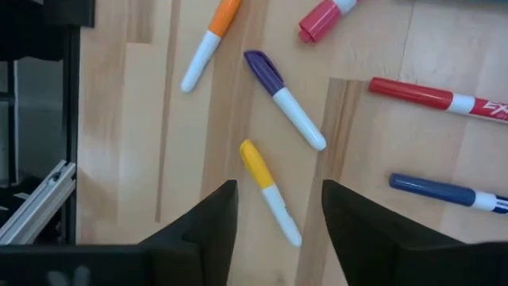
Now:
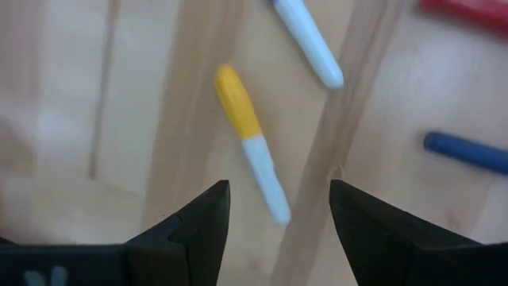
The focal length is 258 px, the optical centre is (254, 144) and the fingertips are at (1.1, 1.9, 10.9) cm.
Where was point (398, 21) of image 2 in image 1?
[359, 99]
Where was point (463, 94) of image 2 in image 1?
[411, 147]
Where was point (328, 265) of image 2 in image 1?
[333, 277]
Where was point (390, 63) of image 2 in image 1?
[357, 128]
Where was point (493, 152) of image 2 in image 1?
[438, 187]
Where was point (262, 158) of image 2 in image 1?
[276, 200]
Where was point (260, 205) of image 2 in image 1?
[278, 232]
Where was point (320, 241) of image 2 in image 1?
[326, 261]
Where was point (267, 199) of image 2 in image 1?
[282, 228]
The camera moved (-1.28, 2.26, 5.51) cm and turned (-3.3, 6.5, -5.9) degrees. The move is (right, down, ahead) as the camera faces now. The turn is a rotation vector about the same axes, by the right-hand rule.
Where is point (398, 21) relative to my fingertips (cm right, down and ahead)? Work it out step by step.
Match in image 1: (359, 99)
Lens distortion: small
Corrected for the turn = (359, 99) rotated by (3.3, -6.5, 5.9) degrees = (332, 95)
Parallax in y = 95 - 21 = 74 px
Pixels from centre = 95 - 144 = -49 px
Depth = (focal length * move down - pixels from centre * move ahead) / parallax = (258 * 2.26 - (-49) * 5.51) / 74 = (583.08 - (-269.99)) / 74 = 853.07 / 74 = 11.5 cm
Right of the camera = (x - centre x) * depth / focal length = (398 - 254) * 11.5 / 258 = 6.4 cm
Down from the camera = (y - centre y) * depth / focal length = (21 - 144) * 11.5 / 258 = -5.5 cm
From the fingertips = (right, down, depth) - fingertips = (6.4, -5.5, 11.5) - (1.1, 1.9, 10.9) = (5.3, -7.4, 0.6) cm
If I closed now, would that point be between the fingertips? no
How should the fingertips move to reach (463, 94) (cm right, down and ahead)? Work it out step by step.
Match in image 1: (411, 147)
Lens distortion: small
Corrected for the turn = (411, 147) rotated by (3.3, -6.5, 5.9) degrees = (373, 146)
Parallax in x = 373 - 463 = -90 px
Pixels from centre = 373 - 254 = 119 px
Depth = (focal length * move right - pixels from centre * move ahead) / parallax = (258 * (-1.28) - 119 * 5.51) / (-90) = (-330.24 - 655.69) / (-90) = -985.93 / (-90) = 11.0 cm
Right of the camera = (x - centre x) * depth / focal length = (463 - 254) * 11.0 / 258 = 8.9 cm
Down from the camera = (y - centre y) * depth / focal length = (94 - 144) * 11.0 / 258 = -2.1 cm
From the fingertips = (right, down, depth) - fingertips = (8.9, -2.1, 11.0) - (1.1, 1.9, 10.9) = (7.8, -4.0, 0.1) cm
If I closed now, would that point be between the fingertips? no
